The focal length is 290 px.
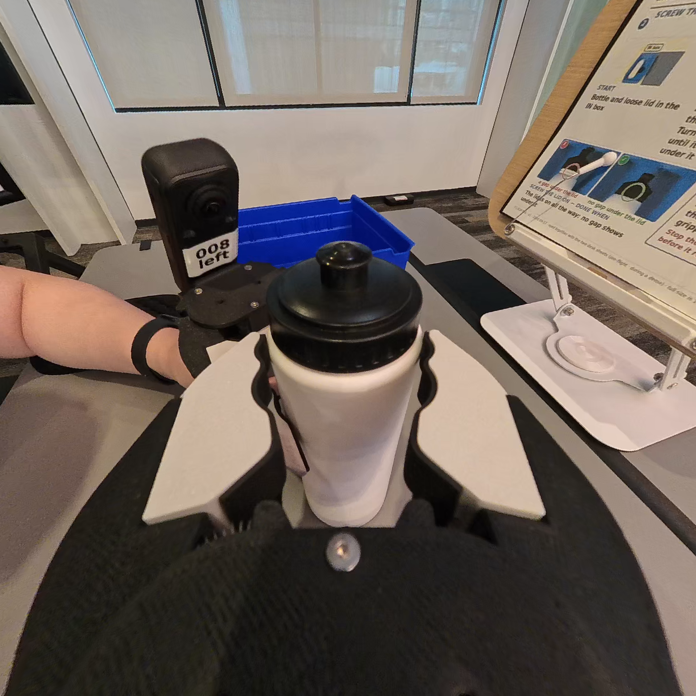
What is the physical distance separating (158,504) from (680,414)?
1.536 feet

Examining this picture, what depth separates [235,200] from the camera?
0.570 feet

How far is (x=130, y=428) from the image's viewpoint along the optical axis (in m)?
0.303

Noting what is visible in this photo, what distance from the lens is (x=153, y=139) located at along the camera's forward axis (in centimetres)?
215.1

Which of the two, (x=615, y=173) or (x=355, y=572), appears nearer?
(x=355, y=572)

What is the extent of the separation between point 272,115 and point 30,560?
2.873 metres

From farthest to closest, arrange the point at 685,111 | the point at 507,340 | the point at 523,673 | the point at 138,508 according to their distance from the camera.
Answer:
the point at 507,340 > the point at 685,111 > the point at 138,508 > the point at 523,673

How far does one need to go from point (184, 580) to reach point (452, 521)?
54 millimetres

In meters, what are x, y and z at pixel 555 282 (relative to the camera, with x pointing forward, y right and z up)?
(0.370, 0.263, 0.083)

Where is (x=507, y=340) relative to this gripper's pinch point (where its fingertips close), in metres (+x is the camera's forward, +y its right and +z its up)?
(0.248, 0.217, 0.004)

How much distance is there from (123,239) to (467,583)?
9.222ft

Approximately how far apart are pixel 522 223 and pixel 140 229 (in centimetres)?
299.4

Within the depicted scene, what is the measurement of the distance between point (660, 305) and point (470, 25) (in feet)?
11.204

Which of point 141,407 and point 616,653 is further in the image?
point 141,407

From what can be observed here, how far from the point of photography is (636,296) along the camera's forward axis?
0.746 ft

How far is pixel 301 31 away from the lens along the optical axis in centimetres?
208.0

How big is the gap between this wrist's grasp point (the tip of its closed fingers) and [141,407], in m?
0.296

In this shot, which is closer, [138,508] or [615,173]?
[138,508]

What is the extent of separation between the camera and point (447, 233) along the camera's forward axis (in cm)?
65.0

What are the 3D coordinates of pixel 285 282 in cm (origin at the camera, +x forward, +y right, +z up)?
(12.0, -2.6, 2.7)

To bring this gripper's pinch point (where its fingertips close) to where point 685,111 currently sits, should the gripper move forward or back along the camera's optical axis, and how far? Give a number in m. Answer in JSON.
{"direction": "forward", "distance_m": 0.073}

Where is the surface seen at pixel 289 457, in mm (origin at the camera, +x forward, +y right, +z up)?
(146, -29, -55)

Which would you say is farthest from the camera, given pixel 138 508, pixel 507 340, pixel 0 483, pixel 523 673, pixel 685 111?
pixel 507 340

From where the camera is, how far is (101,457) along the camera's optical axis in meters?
0.282

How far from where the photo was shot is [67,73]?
181.8 centimetres

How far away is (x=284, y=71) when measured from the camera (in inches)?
85.99

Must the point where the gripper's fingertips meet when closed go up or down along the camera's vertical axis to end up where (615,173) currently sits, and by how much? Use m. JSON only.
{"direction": "up", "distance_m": 0.146}
